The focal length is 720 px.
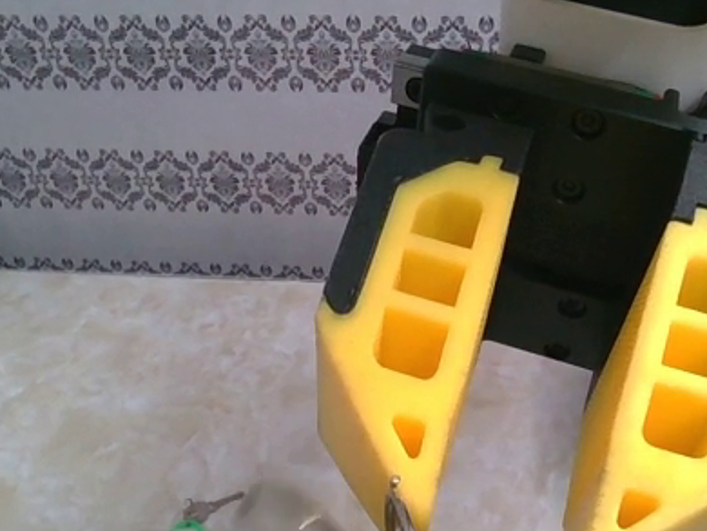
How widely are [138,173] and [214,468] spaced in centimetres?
37.9

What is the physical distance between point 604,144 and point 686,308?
3.6 cm

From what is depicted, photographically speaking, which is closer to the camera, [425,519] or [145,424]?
[425,519]

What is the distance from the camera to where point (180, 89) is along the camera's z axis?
28.70 inches

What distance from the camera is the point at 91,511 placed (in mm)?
504

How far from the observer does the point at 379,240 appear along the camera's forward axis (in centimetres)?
12.0

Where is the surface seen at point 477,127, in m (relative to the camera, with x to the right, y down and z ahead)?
(0.023, -0.026, 0.134)

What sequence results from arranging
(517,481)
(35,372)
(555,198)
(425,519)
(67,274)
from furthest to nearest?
(67,274)
(35,372)
(517,481)
(555,198)
(425,519)

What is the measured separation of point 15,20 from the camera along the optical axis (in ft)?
2.375

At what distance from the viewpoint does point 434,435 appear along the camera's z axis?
0.336 feet

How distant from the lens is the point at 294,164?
2.456ft

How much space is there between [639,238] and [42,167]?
776 mm

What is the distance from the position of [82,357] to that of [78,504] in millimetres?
177

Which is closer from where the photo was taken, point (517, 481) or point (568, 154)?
point (568, 154)

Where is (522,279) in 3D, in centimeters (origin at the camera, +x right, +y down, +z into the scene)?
(3.8, 0.3, 15.9)

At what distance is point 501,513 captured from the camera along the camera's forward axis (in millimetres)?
469

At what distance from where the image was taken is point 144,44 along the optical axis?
28.05 inches
